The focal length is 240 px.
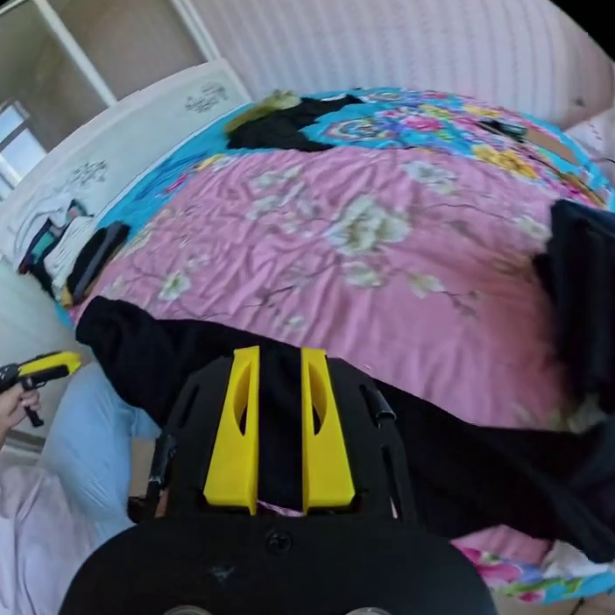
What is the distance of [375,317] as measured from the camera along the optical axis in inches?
15.77

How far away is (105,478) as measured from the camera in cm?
30.7

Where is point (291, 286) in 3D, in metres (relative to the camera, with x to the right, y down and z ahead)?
(-0.031, -0.041, 0.482)

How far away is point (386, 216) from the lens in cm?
54.1

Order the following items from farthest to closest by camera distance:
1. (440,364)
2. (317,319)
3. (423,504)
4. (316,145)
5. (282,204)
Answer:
(316,145), (282,204), (317,319), (440,364), (423,504)

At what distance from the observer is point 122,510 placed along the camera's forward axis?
280 mm

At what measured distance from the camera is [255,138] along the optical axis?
104.4 cm

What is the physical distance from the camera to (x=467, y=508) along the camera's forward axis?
20.6cm

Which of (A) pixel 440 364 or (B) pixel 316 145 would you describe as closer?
(A) pixel 440 364

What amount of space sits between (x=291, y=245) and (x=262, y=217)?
0.525 ft

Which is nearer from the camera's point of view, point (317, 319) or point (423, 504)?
point (423, 504)

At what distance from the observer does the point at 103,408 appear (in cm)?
43.5

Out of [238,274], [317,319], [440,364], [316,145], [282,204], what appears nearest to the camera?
[440,364]

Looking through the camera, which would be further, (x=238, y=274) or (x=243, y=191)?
(x=243, y=191)

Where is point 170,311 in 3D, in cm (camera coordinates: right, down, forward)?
(-32.0, 0.0, 52.0)

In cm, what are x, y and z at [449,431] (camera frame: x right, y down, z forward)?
(18.8, 14.9, 26.0)

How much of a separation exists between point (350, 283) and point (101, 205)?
4.993 feet

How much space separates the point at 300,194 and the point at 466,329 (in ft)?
1.785

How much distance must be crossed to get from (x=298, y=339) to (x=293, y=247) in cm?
23.4

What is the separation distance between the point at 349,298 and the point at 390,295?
0.072m

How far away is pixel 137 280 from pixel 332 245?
0.571 metres

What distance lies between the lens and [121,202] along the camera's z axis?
1142mm

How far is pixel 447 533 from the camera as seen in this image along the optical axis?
0.197 metres
